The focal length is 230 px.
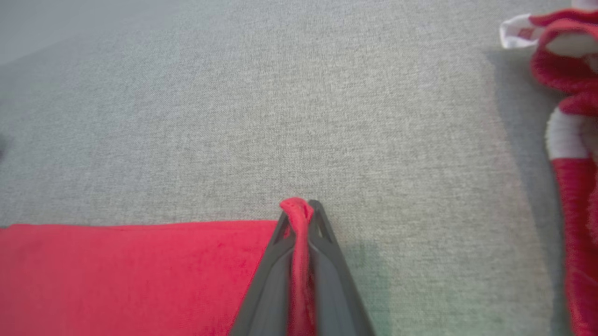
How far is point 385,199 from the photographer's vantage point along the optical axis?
0.307ft

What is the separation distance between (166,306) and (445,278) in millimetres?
108

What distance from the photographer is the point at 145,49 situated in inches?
6.80

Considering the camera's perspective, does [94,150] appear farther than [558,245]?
Yes

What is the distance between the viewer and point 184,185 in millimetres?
115

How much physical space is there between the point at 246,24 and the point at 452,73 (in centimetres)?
13.4

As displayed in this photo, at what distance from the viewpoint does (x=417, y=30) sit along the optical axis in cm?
12.4

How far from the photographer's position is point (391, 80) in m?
0.114

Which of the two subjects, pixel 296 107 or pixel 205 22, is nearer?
pixel 296 107

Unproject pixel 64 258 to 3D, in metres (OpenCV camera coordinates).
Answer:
(-0.115, 0.035, 0.109)

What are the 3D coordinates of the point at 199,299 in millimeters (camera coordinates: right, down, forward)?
(-40, 45, 91)

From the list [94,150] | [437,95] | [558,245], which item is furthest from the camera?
[94,150]

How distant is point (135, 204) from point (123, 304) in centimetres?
4.7

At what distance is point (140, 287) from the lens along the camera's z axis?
9.7 cm

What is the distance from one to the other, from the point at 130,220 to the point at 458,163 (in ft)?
0.502

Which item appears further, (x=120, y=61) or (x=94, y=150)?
(x=120, y=61)

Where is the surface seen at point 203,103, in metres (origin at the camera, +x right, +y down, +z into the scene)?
(-0.055, -0.049, 0.134)

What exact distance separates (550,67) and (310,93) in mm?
102

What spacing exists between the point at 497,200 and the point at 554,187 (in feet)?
0.073

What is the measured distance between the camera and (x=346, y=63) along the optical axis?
0.408 ft

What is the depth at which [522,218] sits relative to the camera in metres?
0.082

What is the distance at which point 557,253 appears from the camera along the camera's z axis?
76 millimetres

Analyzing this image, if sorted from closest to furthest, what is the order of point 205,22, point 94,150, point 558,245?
1. point 558,245
2. point 94,150
3. point 205,22
